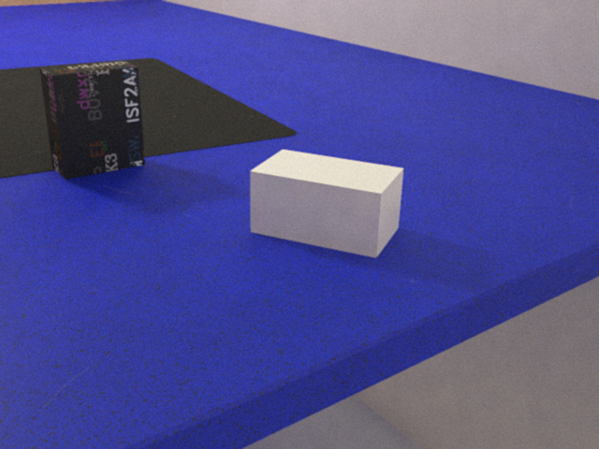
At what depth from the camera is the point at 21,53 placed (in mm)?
1015

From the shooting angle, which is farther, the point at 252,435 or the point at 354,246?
the point at 354,246

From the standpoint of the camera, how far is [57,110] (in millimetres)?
518

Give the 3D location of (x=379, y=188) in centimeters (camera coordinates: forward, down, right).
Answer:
(42.0, -2.2, 4.9)

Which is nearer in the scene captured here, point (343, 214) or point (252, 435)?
point (252, 435)

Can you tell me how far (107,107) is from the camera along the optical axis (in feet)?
1.768

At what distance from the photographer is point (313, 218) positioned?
43.8 cm

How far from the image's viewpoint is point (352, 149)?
2.075 ft

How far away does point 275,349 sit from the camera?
1.106 ft

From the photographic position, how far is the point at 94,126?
1.766 ft

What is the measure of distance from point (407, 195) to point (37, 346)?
0.299 metres

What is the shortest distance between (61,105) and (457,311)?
331 millimetres

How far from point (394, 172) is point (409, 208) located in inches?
2.58

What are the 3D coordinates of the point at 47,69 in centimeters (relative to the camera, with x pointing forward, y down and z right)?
(52.4, -11.8, -19.2)

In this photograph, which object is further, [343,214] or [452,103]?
[452,103]

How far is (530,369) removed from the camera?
1017 millimetres

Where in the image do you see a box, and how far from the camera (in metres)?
(94,117), 0.536 metres
